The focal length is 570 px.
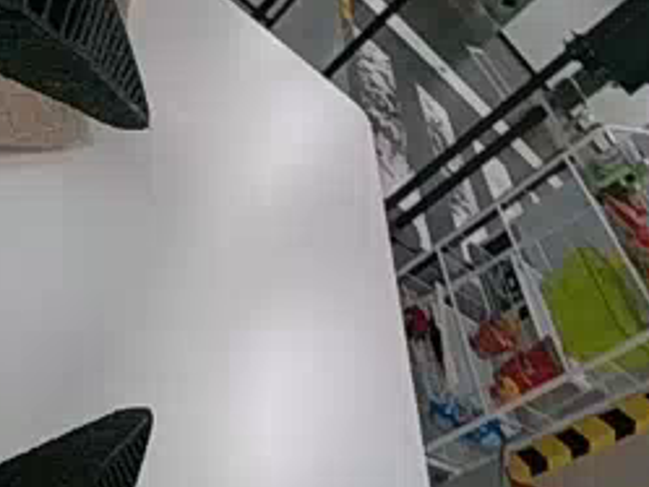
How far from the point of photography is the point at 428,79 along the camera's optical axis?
5176mm

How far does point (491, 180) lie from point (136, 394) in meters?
4.65

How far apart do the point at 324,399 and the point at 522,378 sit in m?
1.30

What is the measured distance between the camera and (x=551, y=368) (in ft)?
5.32

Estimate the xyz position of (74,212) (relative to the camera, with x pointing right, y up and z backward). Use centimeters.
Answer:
(-19.8, 2.4, -47.1)

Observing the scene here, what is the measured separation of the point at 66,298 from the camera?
42.2 cm

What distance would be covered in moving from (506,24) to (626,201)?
38.551 ft

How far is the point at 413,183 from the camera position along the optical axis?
2.33 metres

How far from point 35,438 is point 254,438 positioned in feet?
0.52

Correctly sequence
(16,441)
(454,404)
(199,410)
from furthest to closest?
(454,404), (199,410), (16,441)

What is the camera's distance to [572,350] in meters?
1.51

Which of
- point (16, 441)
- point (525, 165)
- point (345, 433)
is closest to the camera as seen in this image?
point (16, 441)

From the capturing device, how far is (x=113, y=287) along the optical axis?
1.492 ft

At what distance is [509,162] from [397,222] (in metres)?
3.46

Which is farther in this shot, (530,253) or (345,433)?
(530,253)

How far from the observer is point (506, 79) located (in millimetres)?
9161

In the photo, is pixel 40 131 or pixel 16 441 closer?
pixel 16 441

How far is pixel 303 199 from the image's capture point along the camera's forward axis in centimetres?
71.4

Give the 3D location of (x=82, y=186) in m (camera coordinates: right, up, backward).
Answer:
(-0.201, 0.047, -0.492)

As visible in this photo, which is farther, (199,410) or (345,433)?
(345,433)

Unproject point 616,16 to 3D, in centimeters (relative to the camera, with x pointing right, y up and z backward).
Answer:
(99.5, 77.3, -186.7)

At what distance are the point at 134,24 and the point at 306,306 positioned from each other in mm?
384

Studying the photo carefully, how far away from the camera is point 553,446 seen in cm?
210.8
